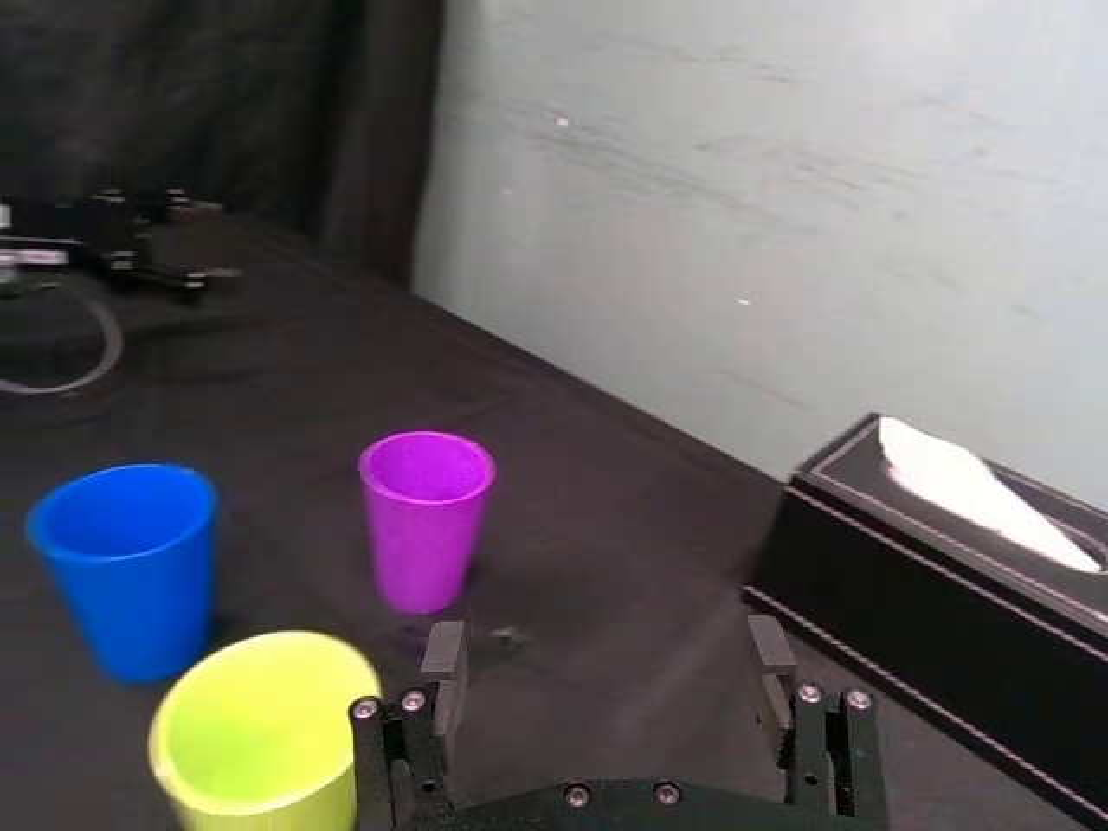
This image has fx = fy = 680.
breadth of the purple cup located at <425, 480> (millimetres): 55
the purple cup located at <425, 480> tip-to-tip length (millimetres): 95
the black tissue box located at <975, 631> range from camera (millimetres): 322
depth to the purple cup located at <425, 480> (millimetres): 374
